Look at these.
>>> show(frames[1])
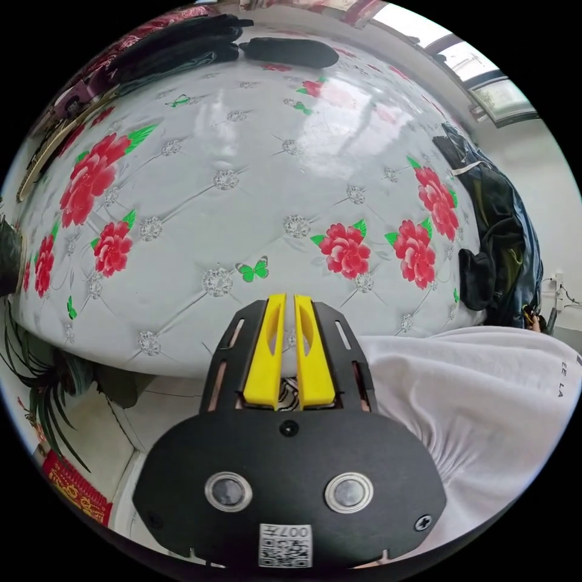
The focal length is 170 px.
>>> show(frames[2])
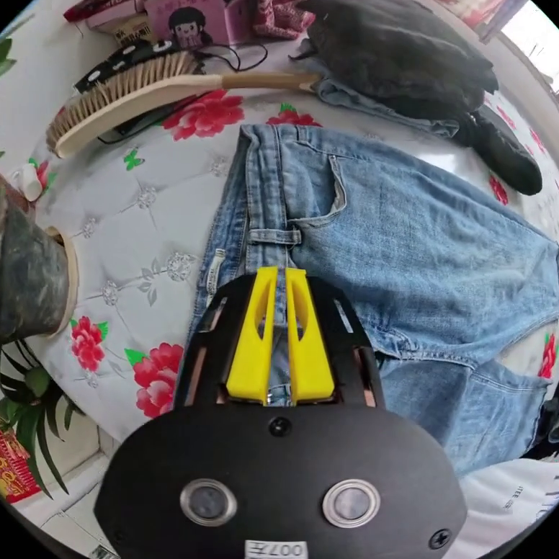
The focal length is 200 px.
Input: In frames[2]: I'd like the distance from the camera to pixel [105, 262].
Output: about 26.1 centimetres
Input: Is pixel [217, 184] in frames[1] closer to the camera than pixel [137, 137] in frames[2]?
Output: yep
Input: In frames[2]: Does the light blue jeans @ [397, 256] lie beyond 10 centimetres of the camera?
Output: yep
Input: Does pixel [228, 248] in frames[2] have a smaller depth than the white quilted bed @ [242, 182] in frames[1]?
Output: nope
